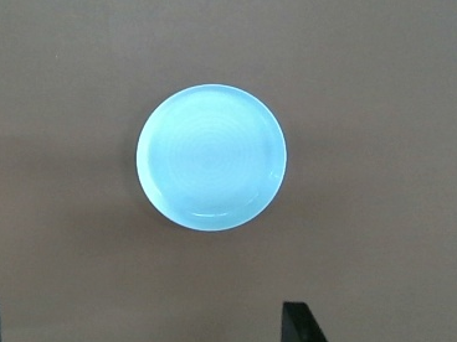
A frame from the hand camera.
Before grasping the blue plate near 211,156, does the gripper need to go left? Reply YES or NO.
NO
Along the approach axis only, how far from the fingertips to the blue plate near 211,156 in millimetres? Tell me briefly.
Something like 442 millimetres.
